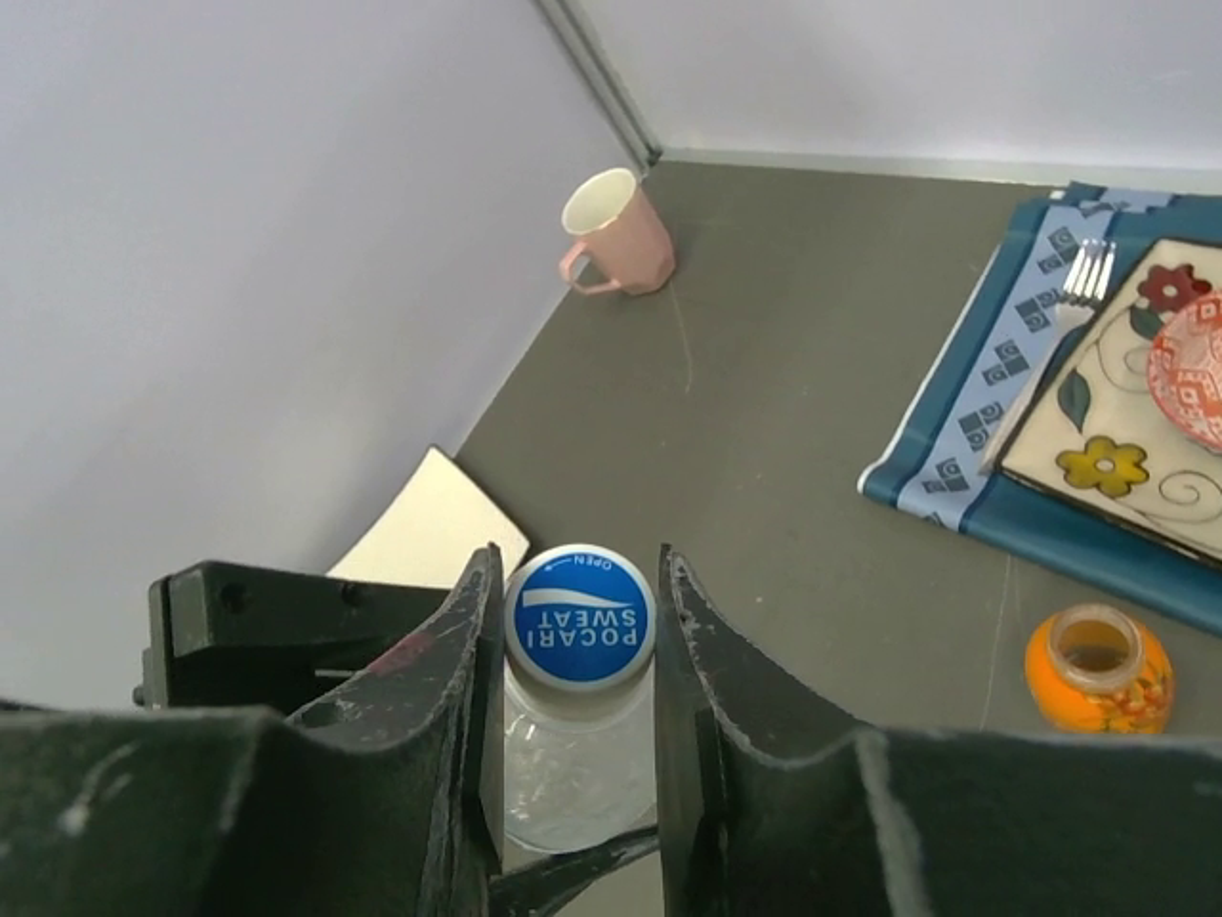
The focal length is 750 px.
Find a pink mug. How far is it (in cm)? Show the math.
Position in the image: (617, 228)
Edge pixels: (617, 169), (617, 289)
Size in pixels = 289 - 169 = 120 px
Real size ≈ 11.7 cm
Distance = focal length · real size / size in pixels = 750 · 11.7 / 120 = 73.1 cm
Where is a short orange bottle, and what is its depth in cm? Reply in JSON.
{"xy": [1100, 677], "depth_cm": 34.1}
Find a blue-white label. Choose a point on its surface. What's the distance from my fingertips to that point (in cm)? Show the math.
Where the fingertips would meet: pixel (592, 566), depth ≈ 14.9 cm
Blue-white label: pixel (579, 610), depth ≈ 13.0 cm
Ahead = object depth - fingertip depth = 13.0 - 14.9 = -1.9 cm
Right of the fingertips ≈ -0.2 cm
Down from the fingertips ≈ 0.5 cm
Straight-line distance = √(ahead² + right² + down²) = √((-1.9)² + (-0.2)² + 0.5²) = 2.0 cm
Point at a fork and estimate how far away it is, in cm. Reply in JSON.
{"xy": [1083, 291], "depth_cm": 54.2}
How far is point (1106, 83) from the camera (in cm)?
55.1
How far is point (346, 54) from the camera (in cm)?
68.2
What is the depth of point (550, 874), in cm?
19.1
